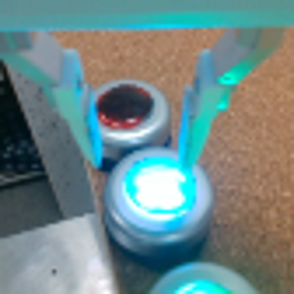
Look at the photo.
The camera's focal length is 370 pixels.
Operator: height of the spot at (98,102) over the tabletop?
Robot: about 4 centimetres
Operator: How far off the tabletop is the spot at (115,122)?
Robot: about 4 centimetres
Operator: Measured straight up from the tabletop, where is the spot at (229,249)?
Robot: about 0 centimetres
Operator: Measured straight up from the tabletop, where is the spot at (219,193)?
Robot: about 0 centimetres
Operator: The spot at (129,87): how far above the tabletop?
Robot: about 4 centimetres
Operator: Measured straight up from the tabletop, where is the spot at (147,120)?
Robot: about 4 centimetres
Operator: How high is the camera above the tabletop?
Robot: about 23 centimetres
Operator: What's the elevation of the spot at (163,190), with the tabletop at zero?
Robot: about 4 centimetres
